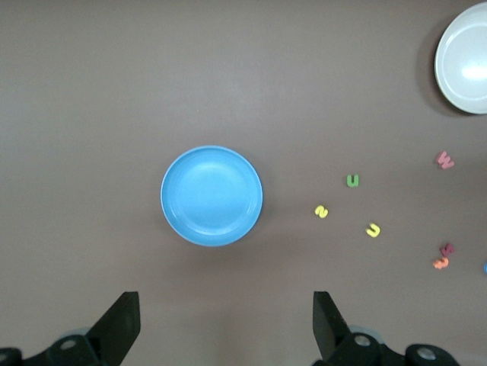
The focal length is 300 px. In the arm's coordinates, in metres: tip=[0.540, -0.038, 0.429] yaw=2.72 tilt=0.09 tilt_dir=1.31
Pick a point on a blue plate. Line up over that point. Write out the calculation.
Blue plate: pixel (211, 196)
Spot straight below the gripper: (237, 179)
Gap right in the image ≈ -0.053 m
Gap up in the image ≈ -0.033 m
Image right, in the arm's axes = (cos(yaw), sin(yaw)) = (cos(2.72), sin(2.72)) = (-0.912, 0.409)
Image up, in the arm's axes = (-sin(yaw), cos(yaw)) = (-0.409, -0.912)
Move = gap right × image right + gap up × image up = -0.053 × (-0.912, 0.409) + (-0.033) × (-0.409, -0.912) = (0.062, 0.008) m
Goal = tip + move = (0.540, -0.038) + (0.062, 0.008) = (0.602, -0.030) m
Distance to move = √(0.062² + 0.008²) = 0.063 m
Lined up to begin with (within 0.02 m)? 0.063 ≥ 0.02, so no
